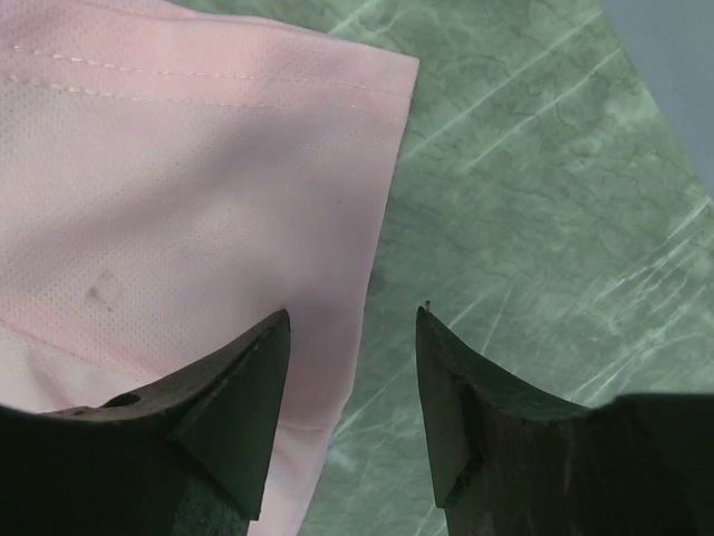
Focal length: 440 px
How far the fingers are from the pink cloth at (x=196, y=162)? About 6.9 centimeters straight-line.
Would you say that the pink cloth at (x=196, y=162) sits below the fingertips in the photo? No.
